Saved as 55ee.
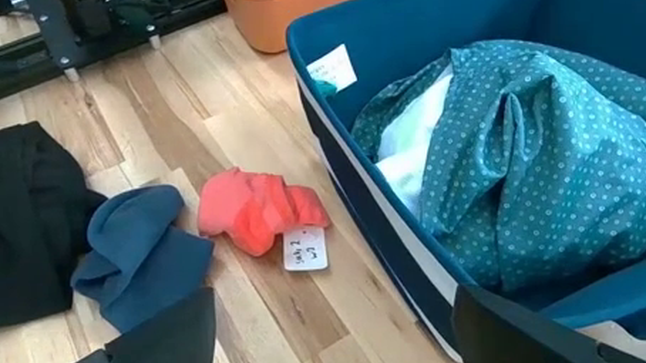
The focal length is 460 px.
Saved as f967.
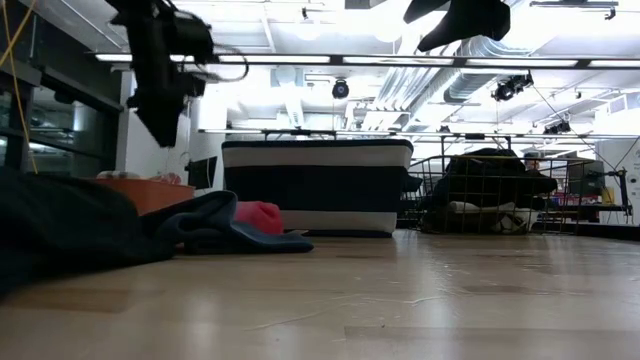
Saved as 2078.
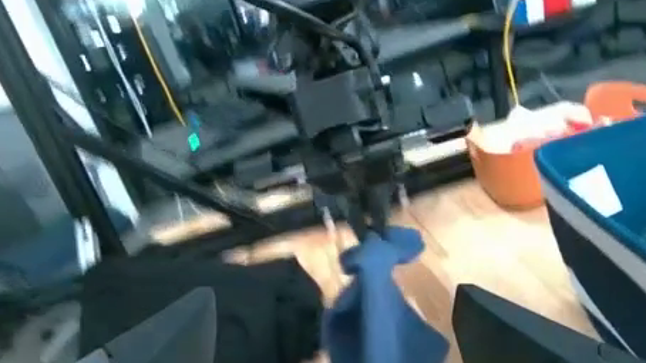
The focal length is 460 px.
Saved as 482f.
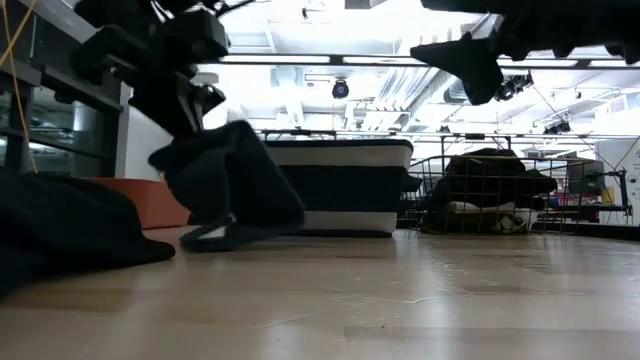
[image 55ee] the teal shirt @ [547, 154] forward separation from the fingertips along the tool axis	19.4 cm.
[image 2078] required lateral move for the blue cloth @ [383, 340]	Right.
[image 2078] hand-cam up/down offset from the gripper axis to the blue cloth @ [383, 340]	12.1 cm down.
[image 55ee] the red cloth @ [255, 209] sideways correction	4.5 cm to the left.
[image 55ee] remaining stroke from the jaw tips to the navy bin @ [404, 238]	15.5 cm.
